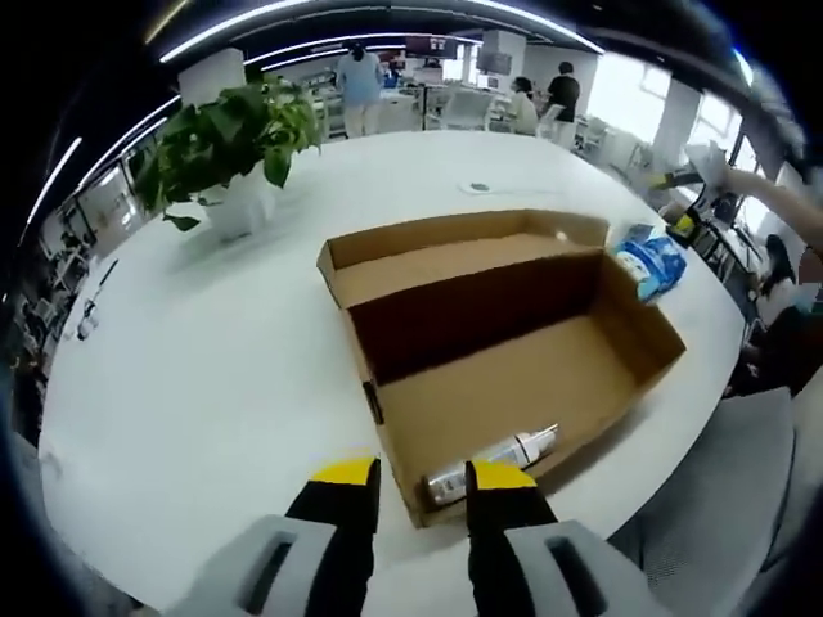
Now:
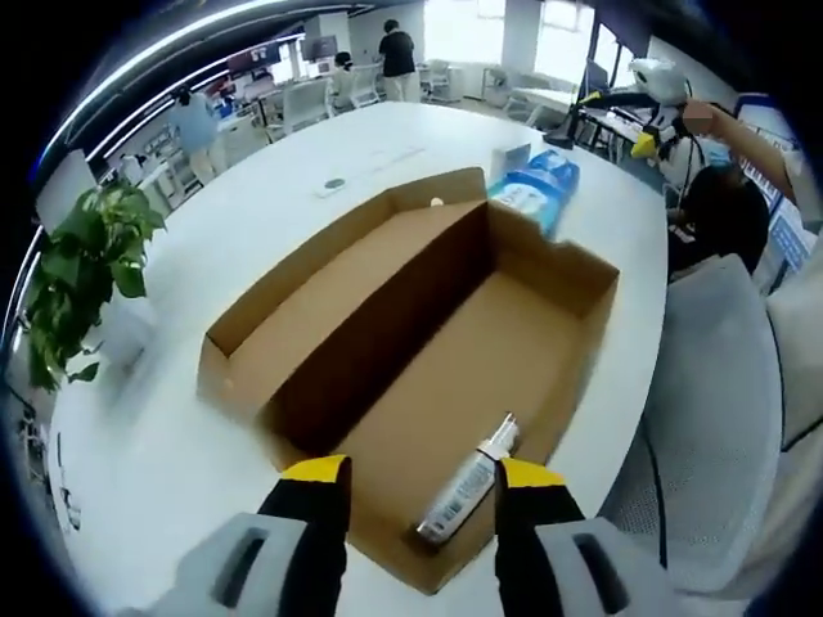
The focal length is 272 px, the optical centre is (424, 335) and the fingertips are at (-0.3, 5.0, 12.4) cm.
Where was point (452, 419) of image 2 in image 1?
[503, 407]
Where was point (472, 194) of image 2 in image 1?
[593, 241]
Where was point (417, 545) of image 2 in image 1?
[419, 497]
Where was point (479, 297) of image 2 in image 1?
[562, 328]
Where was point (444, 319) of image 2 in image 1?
[526, 331]
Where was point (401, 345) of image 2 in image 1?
[486, 331]
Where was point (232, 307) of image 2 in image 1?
[358, 233]
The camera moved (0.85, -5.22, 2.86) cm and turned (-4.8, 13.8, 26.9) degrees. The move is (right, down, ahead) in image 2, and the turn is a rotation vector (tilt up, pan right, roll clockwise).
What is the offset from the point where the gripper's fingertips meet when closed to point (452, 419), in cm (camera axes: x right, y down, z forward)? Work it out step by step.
In image 1: (503, 407)
Lens distortion: small
Corrected for the turn = (503, 407) rotated by (4.8, -13.8, -26.9) degrees = (454, 355)
Parallax in y = 355 - 419 = -64 px
Pixels from centre = 355 - 335 = 20 px
Depth = (focal length × move down - pixels from centre × move ahead) / parallax = (272 × (-5.22) - 20 × 2.86) / (-64) = (-1419.84 - 57.2) / (-64) = -1477.04 / (-64) = 23.1 cm
Right of the camera ≈ 2.5 cm
Down from the camera ≈ 7.5 cm
From the fingertips = (right, down, depth) - fingertips = (2.5, 7.5, 23.1) - (-0.3, 5.0, 12.4) = (2.8, 2.5, 10.7) cm
If I closed now, would that point be between the fingertips? no
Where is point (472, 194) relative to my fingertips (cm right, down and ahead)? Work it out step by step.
In image 1: (593, 241)
Lens distortion: too large to triangulate
Depth by eye ≈ 25.9 cm
Right of the camera ≈ 5.1 cm
Down from the camera ≈ -15.0 cm
From the fingertips = (right, down, depth) - fingertips = (5.1, -15.0, 25.9) - (-0.3, 5.0, 12.4) = (5.4, -20.0, 13.5) cm
If I closed now, would that point be between the fingertips? no
